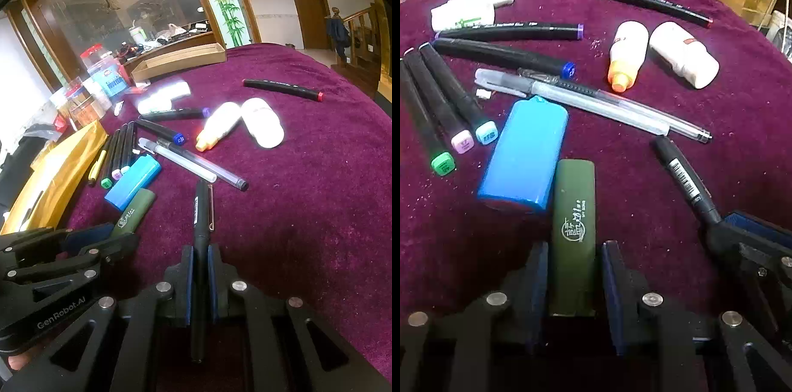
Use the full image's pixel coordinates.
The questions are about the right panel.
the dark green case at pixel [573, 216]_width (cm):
2.0
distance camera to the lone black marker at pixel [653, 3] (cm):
25.7
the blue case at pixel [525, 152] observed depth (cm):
13.8
